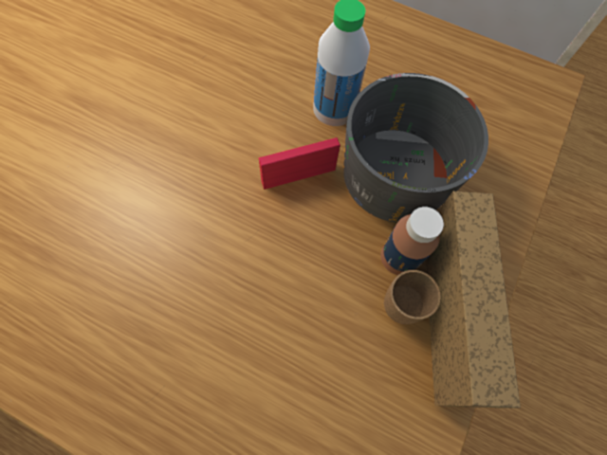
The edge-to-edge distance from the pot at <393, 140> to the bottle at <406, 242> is 14 millimeters.
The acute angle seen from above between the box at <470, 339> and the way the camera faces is 2 deg.
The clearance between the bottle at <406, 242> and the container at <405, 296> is 7 millimeters.
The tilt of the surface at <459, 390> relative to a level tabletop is 90 deg.
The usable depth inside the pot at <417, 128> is 88 millimeters.
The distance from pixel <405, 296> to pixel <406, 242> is 82 millimeters.
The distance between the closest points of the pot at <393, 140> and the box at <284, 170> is 5 millimeters.
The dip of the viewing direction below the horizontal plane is 68 deg.
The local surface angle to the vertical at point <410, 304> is 90 deg.
